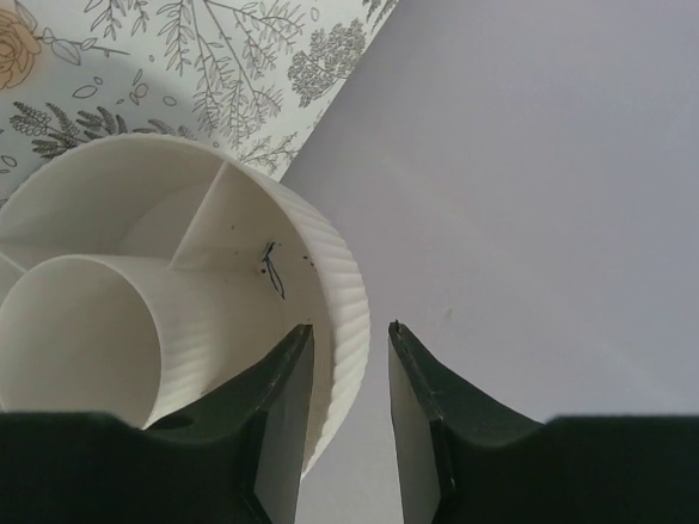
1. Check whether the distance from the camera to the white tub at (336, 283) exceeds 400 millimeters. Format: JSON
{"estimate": false}
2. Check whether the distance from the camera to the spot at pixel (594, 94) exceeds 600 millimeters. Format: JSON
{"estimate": false}
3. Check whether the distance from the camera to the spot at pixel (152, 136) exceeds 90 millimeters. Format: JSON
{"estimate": true}
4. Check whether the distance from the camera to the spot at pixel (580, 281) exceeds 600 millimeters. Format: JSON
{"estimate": false}
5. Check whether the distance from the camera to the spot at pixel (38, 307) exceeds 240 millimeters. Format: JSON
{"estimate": false}
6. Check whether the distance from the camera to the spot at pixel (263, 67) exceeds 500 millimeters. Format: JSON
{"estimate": false}
